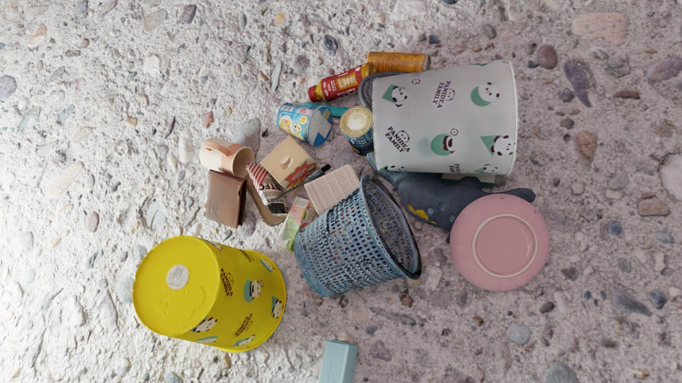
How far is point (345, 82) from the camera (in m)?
1.14
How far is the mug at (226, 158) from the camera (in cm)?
117.7
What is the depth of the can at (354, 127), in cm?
109.5
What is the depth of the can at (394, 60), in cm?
115.4
